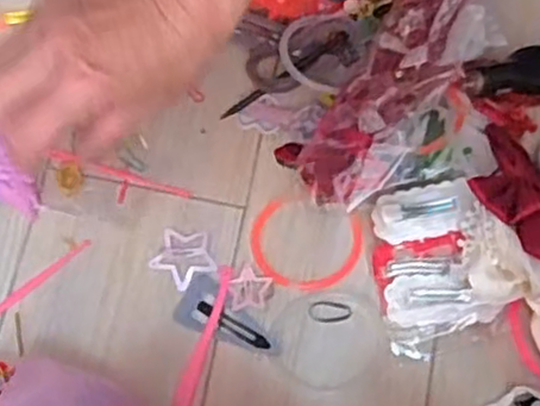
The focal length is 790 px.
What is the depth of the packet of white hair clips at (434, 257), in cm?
47.8
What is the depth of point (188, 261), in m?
0.487
